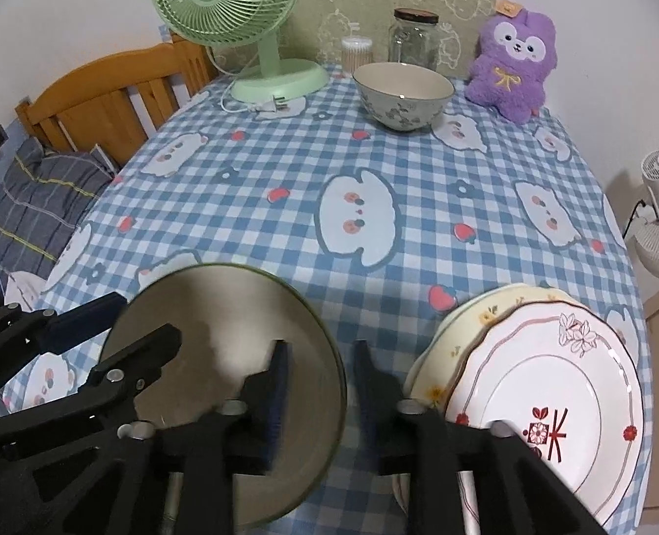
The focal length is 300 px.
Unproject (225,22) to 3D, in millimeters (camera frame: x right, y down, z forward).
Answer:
(-131, -320, 281)

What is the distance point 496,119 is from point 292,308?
46.2 centimetres

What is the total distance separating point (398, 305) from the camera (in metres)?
0.227

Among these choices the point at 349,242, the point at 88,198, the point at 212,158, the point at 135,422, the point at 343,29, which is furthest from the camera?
the point at 88,198

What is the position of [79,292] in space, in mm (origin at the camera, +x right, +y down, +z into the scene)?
(-266, 25, 241)

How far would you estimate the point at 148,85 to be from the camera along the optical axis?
1.792ft

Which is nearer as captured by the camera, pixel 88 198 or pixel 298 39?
pixel 298 39

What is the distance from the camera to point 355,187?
299 mm

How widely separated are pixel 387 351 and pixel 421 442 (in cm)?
14.9

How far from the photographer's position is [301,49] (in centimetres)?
48.5

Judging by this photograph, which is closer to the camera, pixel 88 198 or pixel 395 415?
pixel 395 415

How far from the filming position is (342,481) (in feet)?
0.524

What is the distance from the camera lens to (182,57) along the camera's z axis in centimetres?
47.2

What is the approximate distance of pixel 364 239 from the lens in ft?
0.864

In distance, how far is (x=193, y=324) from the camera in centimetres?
14.5

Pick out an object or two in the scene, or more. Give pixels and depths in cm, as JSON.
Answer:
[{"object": "cream plate", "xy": [469, 329], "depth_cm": 17.1}]

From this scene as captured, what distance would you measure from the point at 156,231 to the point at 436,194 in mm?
294

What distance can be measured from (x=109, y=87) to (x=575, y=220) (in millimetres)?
1013
